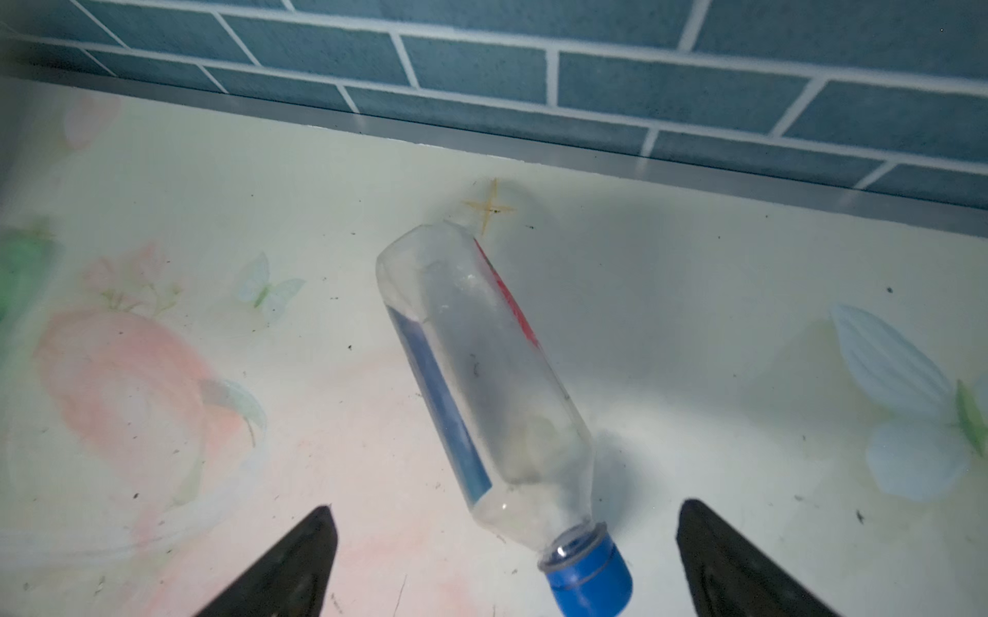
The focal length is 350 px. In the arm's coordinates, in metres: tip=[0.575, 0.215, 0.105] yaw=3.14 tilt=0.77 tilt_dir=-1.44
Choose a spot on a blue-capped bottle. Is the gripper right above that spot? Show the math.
Blue-capped bottle: pixel (523, 506)
Spot straight below the gripper: (511, 499)
Gap right in the picture ≈ 0.005 m
Gap up in the picture ≈ -0.003 m
Picture right, in the arm's axes = (cos(yaw), sin(yaw)) = (cos(3.14), sin(3.14)) = (-1.000, 0.002)
Picture up, in the arm's axes = (-sin(yaw), cos(yaw)) = (-0.002, -1.000)
Move = gap right * picture right + gap up * picture up = 0.005 * (-1.000, 0.002) + (-0.003) * (-0.002, -1.000) = (-0.005, 0.003) m
Goal = tip + move = (0.575, 0.215) + (-0.005, 0.003) = (0.570, 0.218) m
Distance to move = sqrt((-0.005)^2 + 0.003^2) = 0.006 m
Lined up (within 0.02 m)? 0.006 < 0.02, so yes
